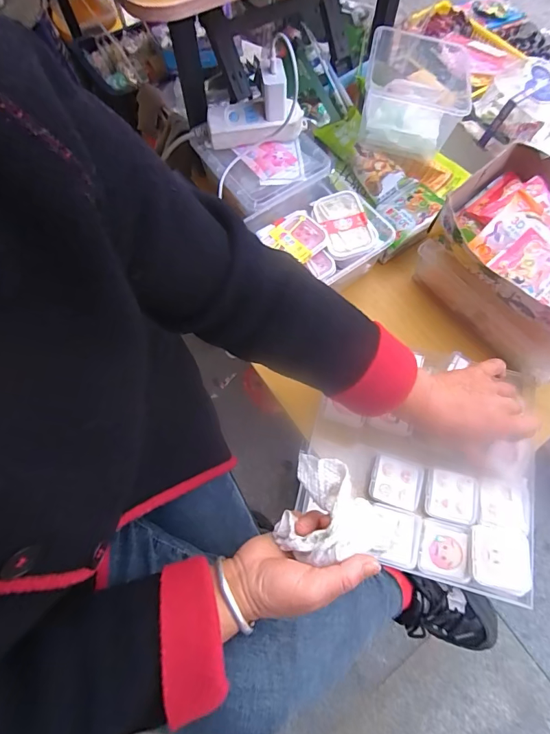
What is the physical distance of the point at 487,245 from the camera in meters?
0.441

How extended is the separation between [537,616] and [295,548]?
81.9cm

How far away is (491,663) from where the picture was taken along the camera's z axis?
861 millimetres

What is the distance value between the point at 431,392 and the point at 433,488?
12.4cm

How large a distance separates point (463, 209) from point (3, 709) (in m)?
0.621

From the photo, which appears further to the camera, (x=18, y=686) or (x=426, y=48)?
(x=426, y=48)

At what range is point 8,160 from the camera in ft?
0.488

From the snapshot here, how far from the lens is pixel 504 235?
43.8cm

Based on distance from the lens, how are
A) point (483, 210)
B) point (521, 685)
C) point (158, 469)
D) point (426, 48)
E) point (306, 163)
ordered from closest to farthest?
point (158, 469) → point (483, 210) → point (306, 163) → point (521, 685) → point (426, 48)

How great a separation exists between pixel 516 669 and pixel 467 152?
3.213ft

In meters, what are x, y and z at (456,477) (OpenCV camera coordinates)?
(0.203, 0.120, 0.459)

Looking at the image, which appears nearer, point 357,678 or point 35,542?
point 35,542

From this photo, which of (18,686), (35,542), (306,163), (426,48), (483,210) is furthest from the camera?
(426,48)

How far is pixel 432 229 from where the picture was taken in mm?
494

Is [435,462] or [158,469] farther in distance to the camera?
[435,462]

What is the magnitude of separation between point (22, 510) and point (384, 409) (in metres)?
0.297

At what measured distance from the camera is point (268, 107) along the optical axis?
19.09 inches

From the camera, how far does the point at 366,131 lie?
530mm

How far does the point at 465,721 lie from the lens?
32.77 inches

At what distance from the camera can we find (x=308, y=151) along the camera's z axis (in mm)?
531

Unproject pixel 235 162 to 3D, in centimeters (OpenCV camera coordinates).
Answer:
(-5.3, -27.8, 51.8)

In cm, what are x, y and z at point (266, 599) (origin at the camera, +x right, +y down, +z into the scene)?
(-0.6, 17.9, 33.4)

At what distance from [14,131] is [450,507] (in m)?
0.482
